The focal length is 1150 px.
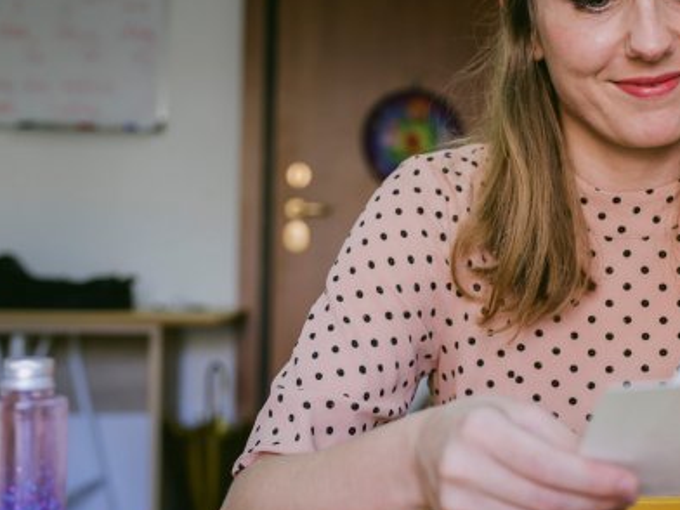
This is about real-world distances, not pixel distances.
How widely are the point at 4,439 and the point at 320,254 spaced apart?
10.6 feet

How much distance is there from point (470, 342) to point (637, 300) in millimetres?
172

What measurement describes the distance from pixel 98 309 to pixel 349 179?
0.98 meters

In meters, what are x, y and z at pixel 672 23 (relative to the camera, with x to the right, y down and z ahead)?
(0.31, -0.22, 1.05)

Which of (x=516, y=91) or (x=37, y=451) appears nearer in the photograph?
(x=37, y=451)

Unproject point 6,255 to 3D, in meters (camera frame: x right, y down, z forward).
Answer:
(-1.02, 0.00, 3.64)

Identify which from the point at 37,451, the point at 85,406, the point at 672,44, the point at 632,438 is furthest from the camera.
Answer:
the point at 85,406

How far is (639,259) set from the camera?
114 centimetres

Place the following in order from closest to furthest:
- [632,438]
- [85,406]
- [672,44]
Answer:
[632,438] → [672,44] → [85,406]

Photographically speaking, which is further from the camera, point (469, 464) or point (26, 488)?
point (26, 488)

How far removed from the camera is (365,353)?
3.54 ft

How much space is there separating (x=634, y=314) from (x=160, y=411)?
2.47 metres

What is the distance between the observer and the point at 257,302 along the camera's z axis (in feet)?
13.3

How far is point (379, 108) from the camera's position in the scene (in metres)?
4.03

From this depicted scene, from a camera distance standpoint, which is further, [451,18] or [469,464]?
[451,18]

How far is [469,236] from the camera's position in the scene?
1139mm

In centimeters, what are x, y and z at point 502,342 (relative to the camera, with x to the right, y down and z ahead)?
(16, 9, 116)

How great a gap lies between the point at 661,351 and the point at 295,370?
1.19ft

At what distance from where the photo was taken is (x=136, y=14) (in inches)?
159

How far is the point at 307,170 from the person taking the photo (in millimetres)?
4045

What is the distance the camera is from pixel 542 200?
3.74 ft

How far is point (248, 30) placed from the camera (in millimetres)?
4031

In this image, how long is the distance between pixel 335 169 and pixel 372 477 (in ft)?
10.5
